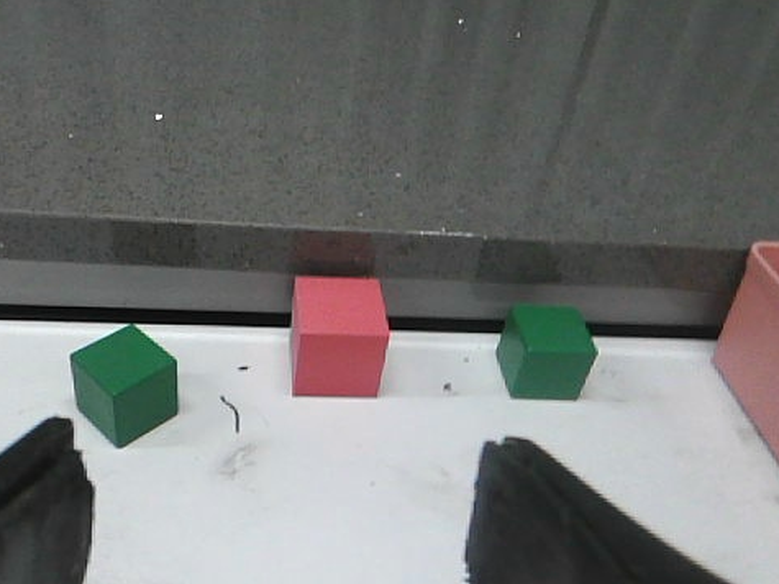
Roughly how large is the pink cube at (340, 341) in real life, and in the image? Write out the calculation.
Real size ≈ 8.1 cm
Endpoints: (340, 278), (340, 396)
Apparent size = 396 − 278 = 118 px
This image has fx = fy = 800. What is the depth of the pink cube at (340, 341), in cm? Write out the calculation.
Distance = focal length × real size ÷ apparent size = 800 × 8.1 ÷ 118 = 54.9 cm
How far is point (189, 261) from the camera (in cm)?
56.2
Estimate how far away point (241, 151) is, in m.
0.62
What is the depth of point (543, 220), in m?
0.57
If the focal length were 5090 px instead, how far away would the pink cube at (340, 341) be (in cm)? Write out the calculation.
Distance = focal length × real size ÷ apparent size = 5090 × 8.1 ÷ 118 = 349.4 cm
